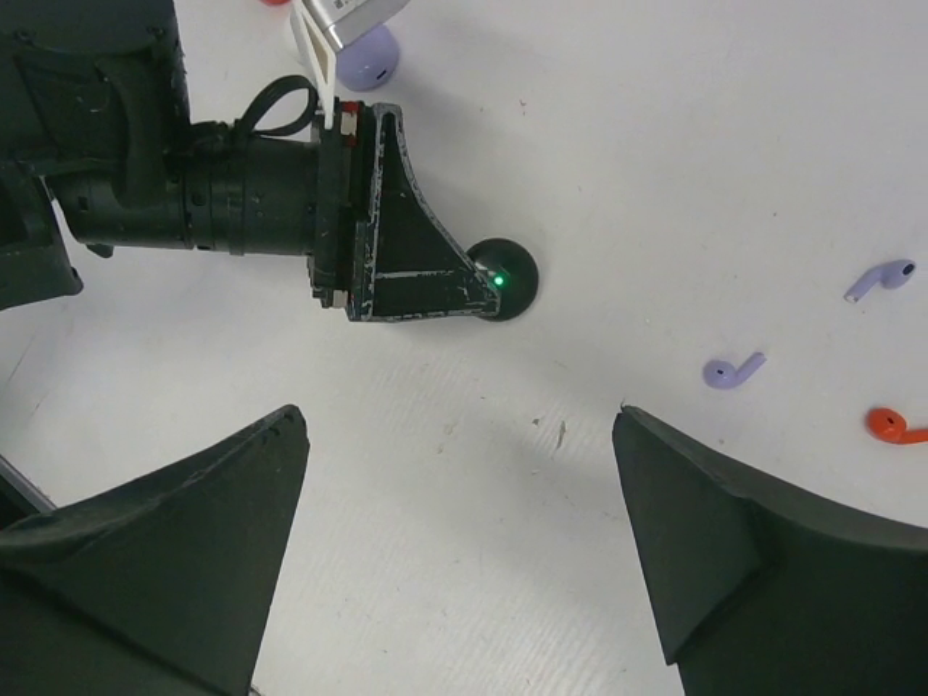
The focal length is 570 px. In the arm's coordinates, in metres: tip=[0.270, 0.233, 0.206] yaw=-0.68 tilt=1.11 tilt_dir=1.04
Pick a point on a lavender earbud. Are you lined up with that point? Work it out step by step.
Lavender earbud: pixel (719, 373)
Where the gripper would land if lowered vertically: (551, 447)
Gap right in the picture ~ 0.093 m
Gap up in the picture ~ 0.039 m
Picture right, in the arm's axes = (cos(yaw), sin(yaw)) = (cos(-0.68), sin(-0.68)) = (0.778, -0.629)
Picture up, in the arm's axes = (-sin(yaw), cos(yaw)) = (0.629, 0.778)
Move = gap right * picture right + gap up * picture up = 0.093 * (0.778, -0.629) + 0.039 * (0.629, 0.778) = (0.097, -0.028) m
Target = tip + move = (0.270, 0.233) + (0.097, -0.028) = (0.367, 0.205) m
Length of the move = sqrt(0.097**2 + (-0.028)**2) = 0.101 m
Lined up (within 0.02 m)? 0.101 >= 0.02, so no
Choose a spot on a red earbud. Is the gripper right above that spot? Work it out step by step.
Red earbud: pixel (888, 427)
Where the gripper would land if lowered vertically: (551, 447)
Gap right in the picture ~ 0.168 m
Gap up in the picture ~ 0.009 m
Picture right, in the arm's axes = (cos(yaw), sin(yaw)) = (cos(-0.68), sin(-0.68)) = (0.778, -0.629)
Picture up, in the arm's axes = (-sin(yaw), cos(yaw)) = (0.629, 0.778)
Move = gap right * picture right + gap up * picture up = 0.168 * (0.778, -0.629) + 0.009 * (0.629, 0.778) = (0.136, -0.099) m
Target = tip + move = (0.270, 0.233) + (0.136, -0.099) = (0.406, 0.134) m
Length of the move = sqrt(0.136**2 + (-0.099)**2) = 0.168 m
Lined up (within 0.02 m)? 0.168 >= 0.02, so no
